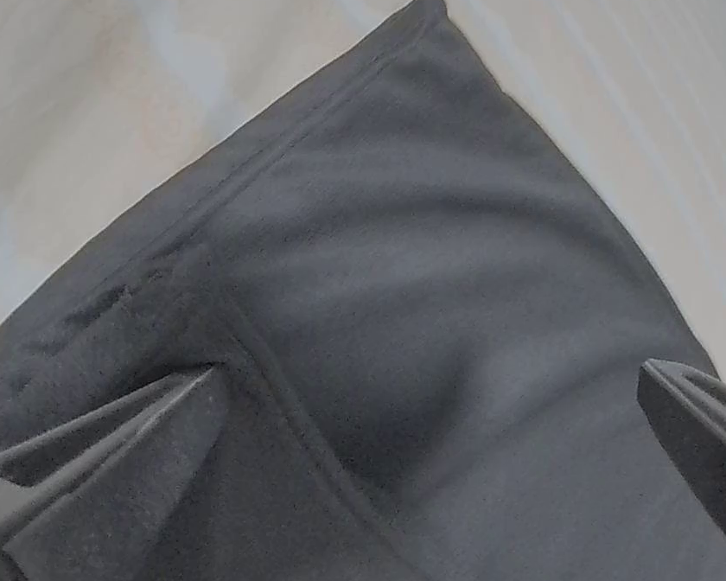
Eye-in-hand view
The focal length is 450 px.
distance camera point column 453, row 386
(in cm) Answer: Its depth is about 16.5cm.
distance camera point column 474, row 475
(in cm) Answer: Its depth is about 16.9cm.
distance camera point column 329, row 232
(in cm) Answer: Its depth is about 14.6cm.
